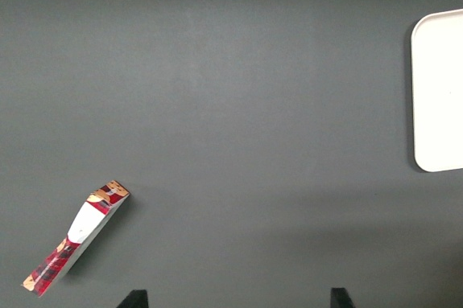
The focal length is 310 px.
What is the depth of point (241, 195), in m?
0.604
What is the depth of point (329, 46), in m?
0.534
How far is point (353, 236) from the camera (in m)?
0.618
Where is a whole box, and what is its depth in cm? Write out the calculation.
Location: (76, 238)
Endpoints: (32, 291), (118, 183)
Size in pixels = sqrt((118 - 32)^2 + (291 - 183)^2) = 138 px
Real size: about 24.9 cm
Distance = focal length * real size / size in pixels = 310 * 24.9 / 138 = 55.9 cm
